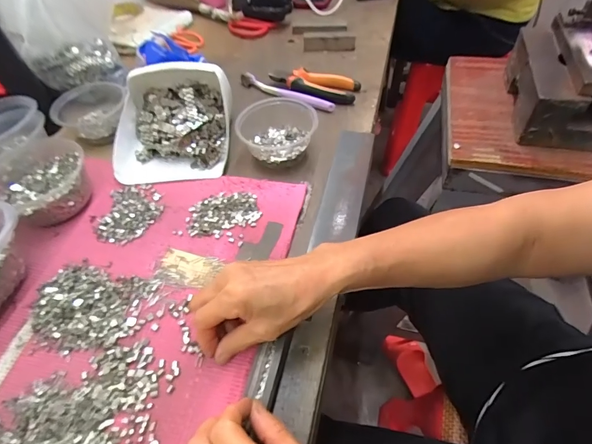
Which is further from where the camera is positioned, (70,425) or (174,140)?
(174,140)

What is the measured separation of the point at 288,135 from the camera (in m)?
0.521

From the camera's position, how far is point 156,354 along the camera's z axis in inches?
13.40

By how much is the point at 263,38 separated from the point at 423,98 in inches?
30.30

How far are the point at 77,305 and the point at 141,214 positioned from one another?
0.406ft

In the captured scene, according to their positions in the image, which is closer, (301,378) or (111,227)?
(301,378)

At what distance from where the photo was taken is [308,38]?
67.4 cm

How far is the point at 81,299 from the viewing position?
1.226 ft

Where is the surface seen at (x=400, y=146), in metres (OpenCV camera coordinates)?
(0.426, -0.306, 1.494)

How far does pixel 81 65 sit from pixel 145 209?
301 millimetres

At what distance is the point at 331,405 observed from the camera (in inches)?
37.09

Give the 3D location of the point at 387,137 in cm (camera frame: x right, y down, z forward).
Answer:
(35.9, -33.1, 143.8)

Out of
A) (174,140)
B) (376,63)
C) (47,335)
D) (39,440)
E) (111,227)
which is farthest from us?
(376,63)

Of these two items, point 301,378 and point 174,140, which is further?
point 174,140

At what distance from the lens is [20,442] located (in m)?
0.300

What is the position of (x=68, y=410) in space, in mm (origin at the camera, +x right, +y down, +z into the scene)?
(-193, 160, 312)

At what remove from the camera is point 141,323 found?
1.183 feet

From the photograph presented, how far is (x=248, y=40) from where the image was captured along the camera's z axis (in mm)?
748

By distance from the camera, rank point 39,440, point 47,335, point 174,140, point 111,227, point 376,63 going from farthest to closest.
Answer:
point 376,63 → point 174,140 → point 111,227 → point 47,335 → point 39,440

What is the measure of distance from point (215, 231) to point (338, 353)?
70.3 centimetres

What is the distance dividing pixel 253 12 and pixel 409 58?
55.3 cm

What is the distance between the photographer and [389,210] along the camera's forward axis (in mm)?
633

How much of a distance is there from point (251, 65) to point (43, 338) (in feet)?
1.797
